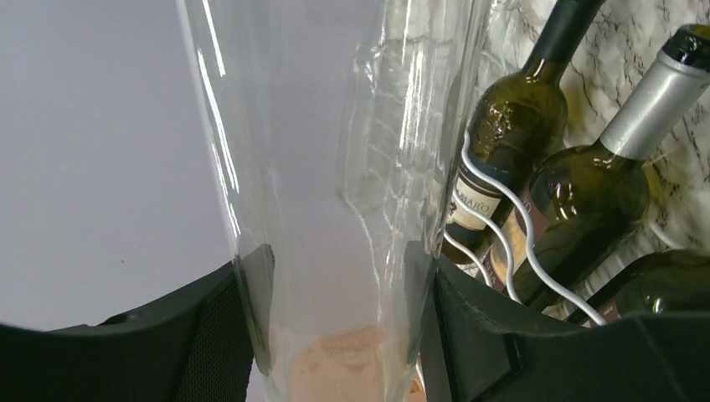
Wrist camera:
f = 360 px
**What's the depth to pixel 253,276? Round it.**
11 centimetres.

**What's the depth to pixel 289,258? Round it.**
10 centimetres.

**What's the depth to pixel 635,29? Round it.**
25 centimetres.

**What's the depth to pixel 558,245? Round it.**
25 centimetres.

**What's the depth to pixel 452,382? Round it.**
8 centimetres.

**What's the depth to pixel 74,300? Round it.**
55 centimetres.

